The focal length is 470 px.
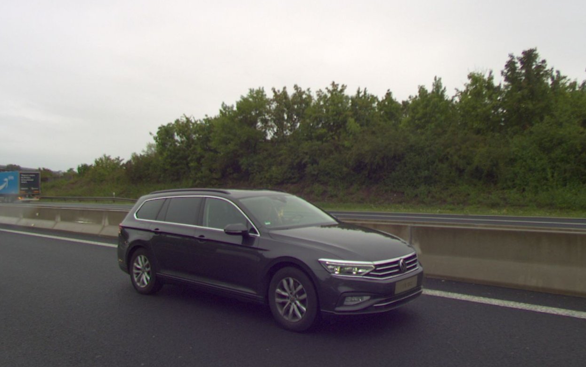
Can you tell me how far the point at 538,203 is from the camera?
27.2m

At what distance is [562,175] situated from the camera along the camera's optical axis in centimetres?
2794

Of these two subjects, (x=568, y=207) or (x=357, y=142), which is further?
(x=357, y=142)

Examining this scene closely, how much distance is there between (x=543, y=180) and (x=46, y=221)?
26612 mm

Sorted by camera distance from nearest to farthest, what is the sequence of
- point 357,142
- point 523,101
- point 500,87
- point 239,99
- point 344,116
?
1. point 523,101
2. point 500,87
3. point 357,142
4. point 344,116
5. point 239,99

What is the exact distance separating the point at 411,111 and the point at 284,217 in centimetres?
3377

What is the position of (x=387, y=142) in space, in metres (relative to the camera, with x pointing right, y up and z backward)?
(7.03, 2.93, -34.77)

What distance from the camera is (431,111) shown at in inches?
1418

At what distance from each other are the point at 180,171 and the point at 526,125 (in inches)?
1431

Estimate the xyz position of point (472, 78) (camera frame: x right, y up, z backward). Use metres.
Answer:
(13.12, 7.49, -34.32)

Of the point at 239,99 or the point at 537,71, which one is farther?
the point at 239,99

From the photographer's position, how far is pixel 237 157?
48070mm

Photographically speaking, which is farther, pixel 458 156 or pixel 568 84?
pixel 568 84

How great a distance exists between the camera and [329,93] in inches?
1645

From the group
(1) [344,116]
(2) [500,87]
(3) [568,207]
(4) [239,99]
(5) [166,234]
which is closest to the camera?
(5) [166,234]

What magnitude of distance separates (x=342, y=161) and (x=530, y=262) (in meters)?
31.9

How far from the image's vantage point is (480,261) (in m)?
7.02

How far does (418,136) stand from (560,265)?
29652 millimetres

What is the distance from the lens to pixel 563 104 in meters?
30.1

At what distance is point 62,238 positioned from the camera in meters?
14.9

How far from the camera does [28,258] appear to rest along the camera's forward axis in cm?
1035

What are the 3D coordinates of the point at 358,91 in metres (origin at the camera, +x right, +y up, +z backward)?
(5.91, 8.12, -42.43)

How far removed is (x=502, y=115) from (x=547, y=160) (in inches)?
443
